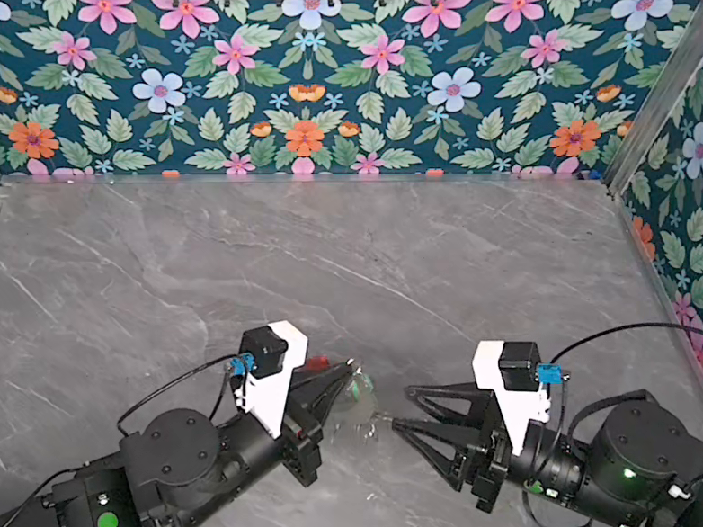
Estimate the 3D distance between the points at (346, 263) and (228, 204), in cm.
24.5
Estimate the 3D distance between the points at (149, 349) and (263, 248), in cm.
26.4
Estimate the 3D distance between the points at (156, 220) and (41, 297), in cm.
23.6
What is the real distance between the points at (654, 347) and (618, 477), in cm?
62.4
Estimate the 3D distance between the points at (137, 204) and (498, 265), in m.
0.643
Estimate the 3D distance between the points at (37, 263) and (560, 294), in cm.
87.0
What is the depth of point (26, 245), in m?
1.143
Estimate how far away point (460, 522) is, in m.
0.852
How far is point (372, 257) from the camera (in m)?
1.118
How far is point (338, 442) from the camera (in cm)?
91.5
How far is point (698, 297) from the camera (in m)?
1.055
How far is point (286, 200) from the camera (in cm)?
120.4
